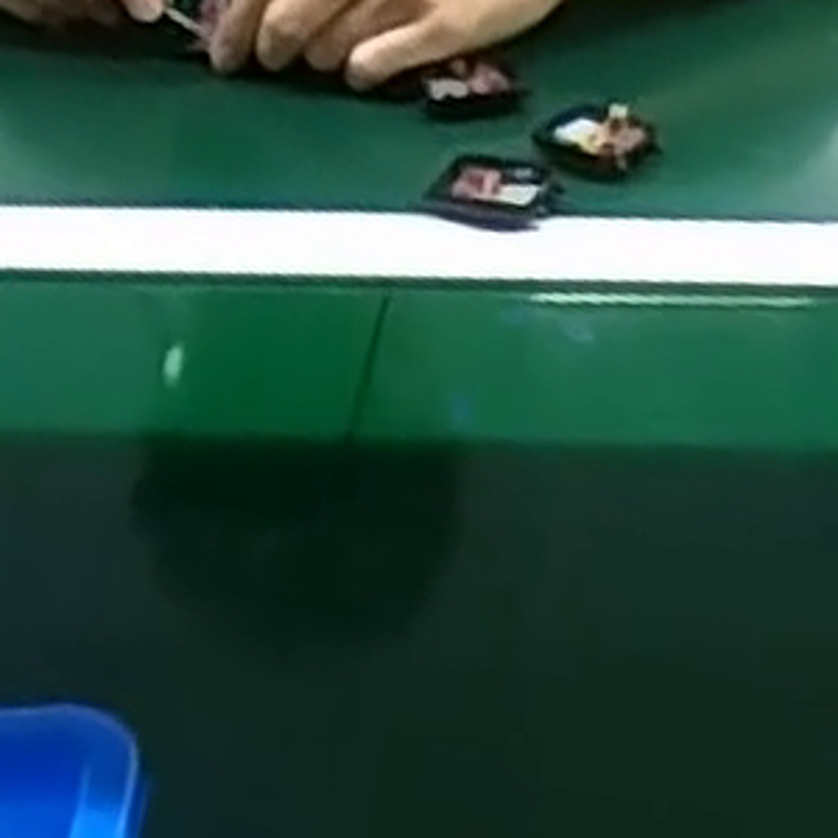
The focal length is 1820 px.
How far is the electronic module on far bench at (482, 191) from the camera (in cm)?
69.8
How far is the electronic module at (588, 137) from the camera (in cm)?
72.7
